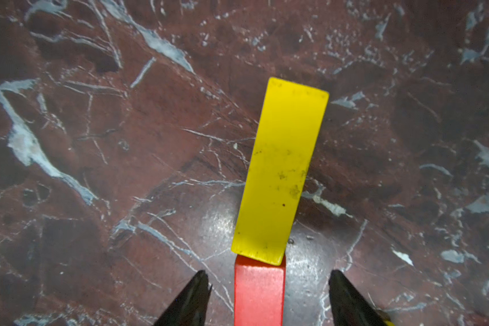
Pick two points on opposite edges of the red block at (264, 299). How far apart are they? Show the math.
Actual size: about 2.9 cm
Edges: (234, 299), (283, 300)
Size in the image = sqrt((283 - 234)^2 + (300 - 299)^2) = 49 px
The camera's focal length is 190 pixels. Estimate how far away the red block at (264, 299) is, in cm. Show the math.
Distance from the camera = focal length * actual size / size in the image = 190 * 2.9 / 49 = 11.2 cm
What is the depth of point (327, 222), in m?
0.12
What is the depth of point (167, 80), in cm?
11.2
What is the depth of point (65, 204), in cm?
13.1
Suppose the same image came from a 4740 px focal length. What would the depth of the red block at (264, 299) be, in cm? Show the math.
Distance from the camera = focal length * actual size / size in the image = 4740 * 2.9 / 49 = 280.5 cm
